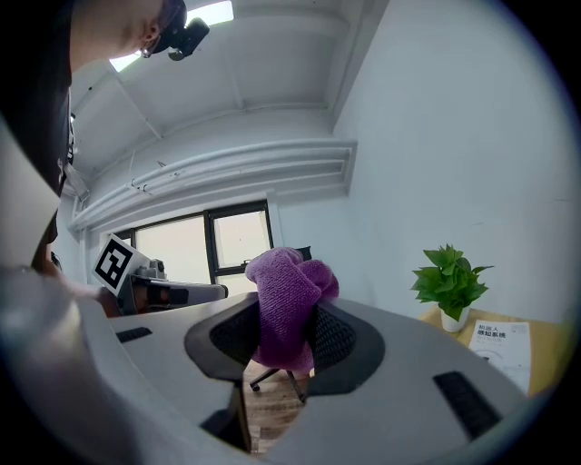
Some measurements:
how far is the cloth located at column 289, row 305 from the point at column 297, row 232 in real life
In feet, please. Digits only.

5.2

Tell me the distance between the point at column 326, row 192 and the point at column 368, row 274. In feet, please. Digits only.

3.8

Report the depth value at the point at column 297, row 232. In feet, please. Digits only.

5.4

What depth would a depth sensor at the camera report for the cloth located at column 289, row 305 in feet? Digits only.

0.3

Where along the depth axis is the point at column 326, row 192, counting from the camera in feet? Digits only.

5.7

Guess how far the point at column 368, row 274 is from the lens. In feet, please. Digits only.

4.9

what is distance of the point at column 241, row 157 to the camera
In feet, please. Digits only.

4.1

